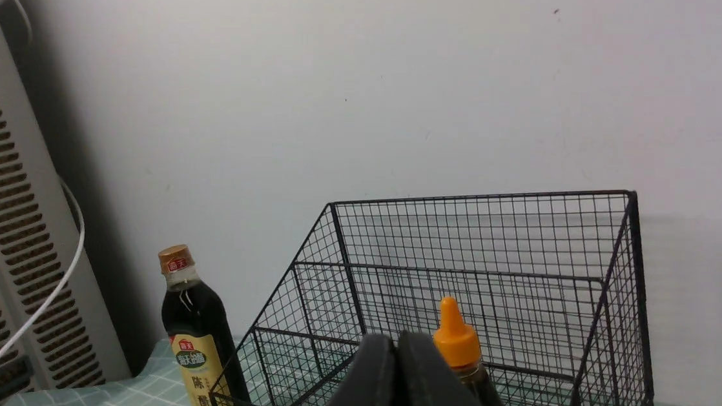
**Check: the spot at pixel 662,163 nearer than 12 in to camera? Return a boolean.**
false

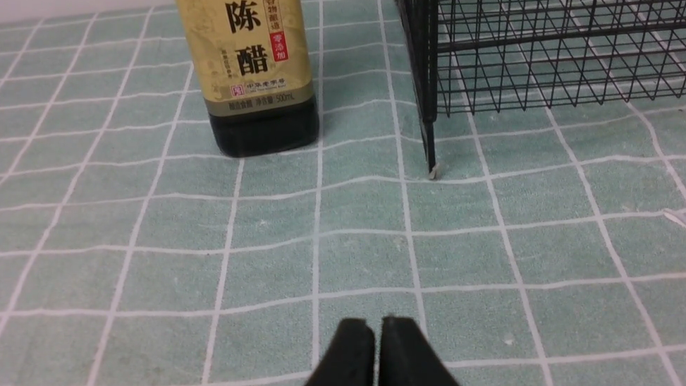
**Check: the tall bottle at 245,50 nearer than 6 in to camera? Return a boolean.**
false

